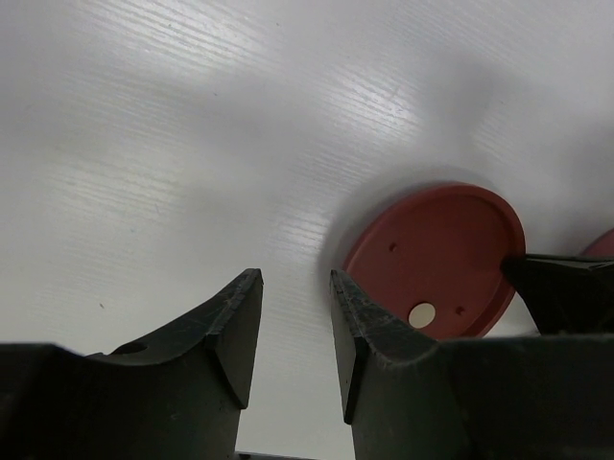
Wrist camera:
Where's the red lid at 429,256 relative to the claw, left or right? right
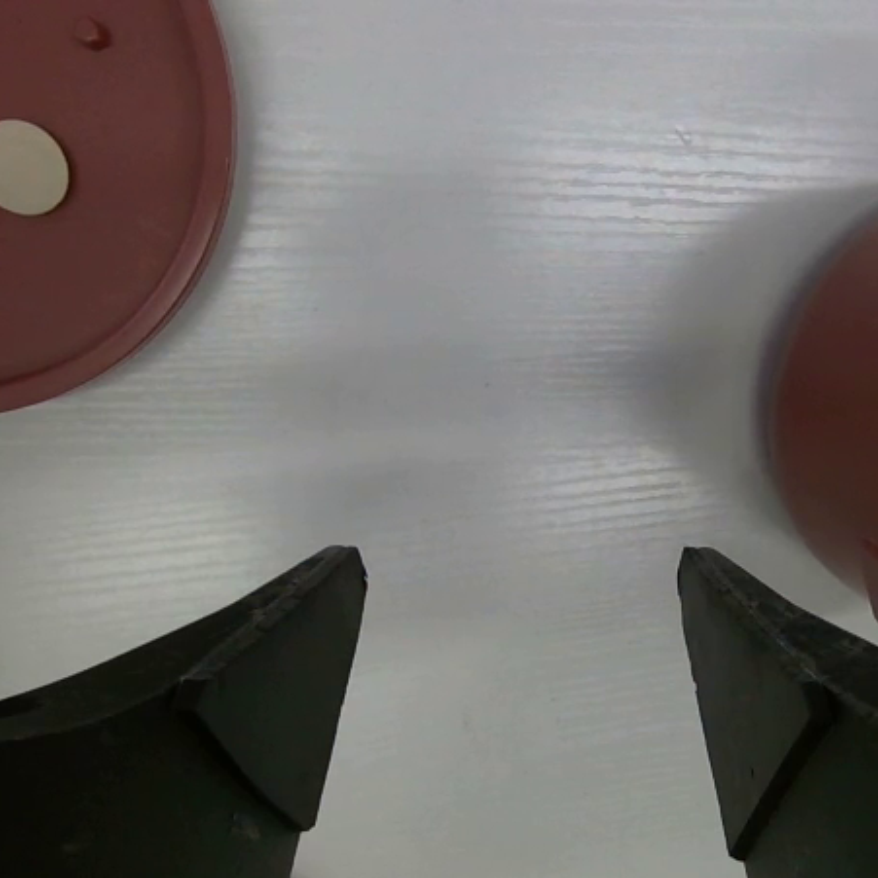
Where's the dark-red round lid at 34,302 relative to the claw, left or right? left
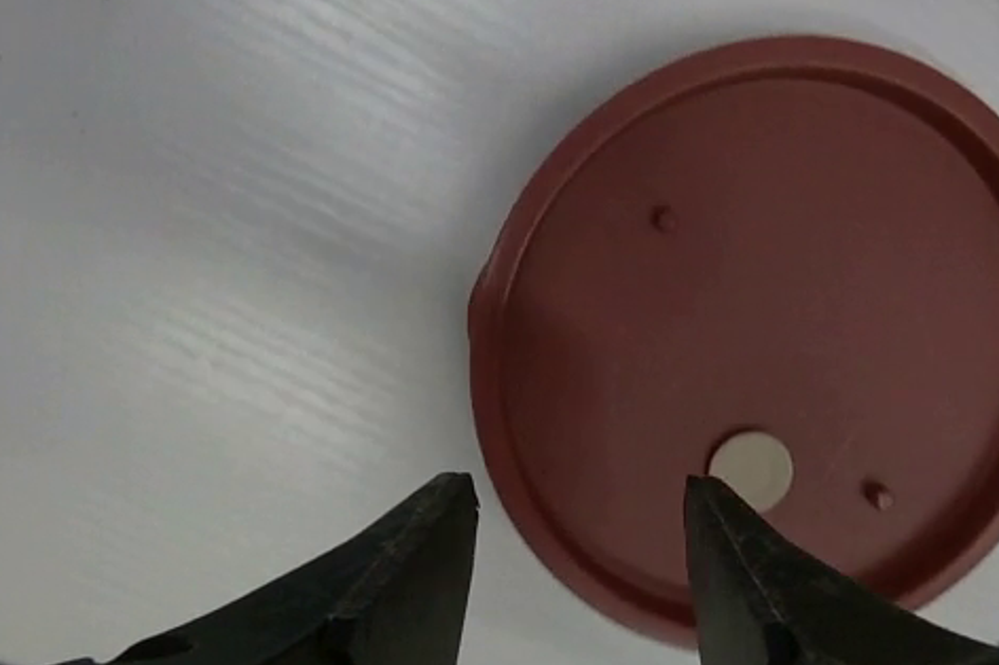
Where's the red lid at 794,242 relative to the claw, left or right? right
